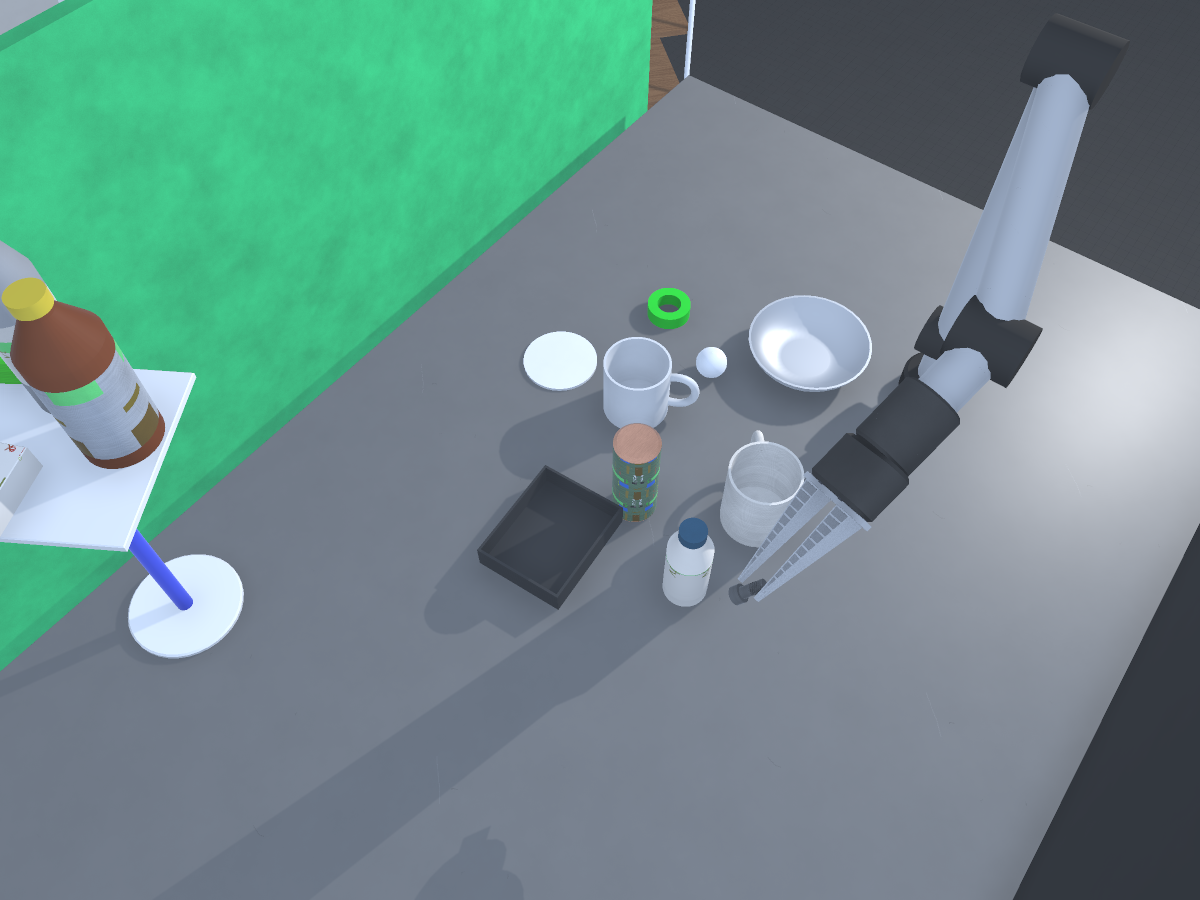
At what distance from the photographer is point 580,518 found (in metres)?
1.17

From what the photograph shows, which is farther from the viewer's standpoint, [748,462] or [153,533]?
[153,533]

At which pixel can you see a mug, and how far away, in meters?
(760, 482), 1.185 meters

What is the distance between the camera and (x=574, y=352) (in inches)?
51.54

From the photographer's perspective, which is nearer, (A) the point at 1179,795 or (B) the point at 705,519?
(A) the point at 1179,795

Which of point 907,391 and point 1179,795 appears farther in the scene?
point 907,391

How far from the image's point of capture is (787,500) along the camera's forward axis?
3.531 feet

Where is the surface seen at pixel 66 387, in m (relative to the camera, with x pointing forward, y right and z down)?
(0.744, -0.399, -0.047)

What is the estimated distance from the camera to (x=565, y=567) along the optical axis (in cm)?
113.5

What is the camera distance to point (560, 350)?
1.31m

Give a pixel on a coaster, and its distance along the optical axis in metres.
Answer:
(560, 361), 1.301 metres

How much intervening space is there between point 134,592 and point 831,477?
2.554 feet

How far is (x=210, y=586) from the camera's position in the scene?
3.664ft

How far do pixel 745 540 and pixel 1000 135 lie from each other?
2091 millimetres

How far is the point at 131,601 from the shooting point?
110.7 cm

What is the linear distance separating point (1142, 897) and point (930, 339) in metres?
0.68

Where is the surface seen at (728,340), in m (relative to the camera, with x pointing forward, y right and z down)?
(1.325, 0.171, -0.146)

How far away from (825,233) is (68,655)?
110.9cm

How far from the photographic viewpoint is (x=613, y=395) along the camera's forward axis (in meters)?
1.20
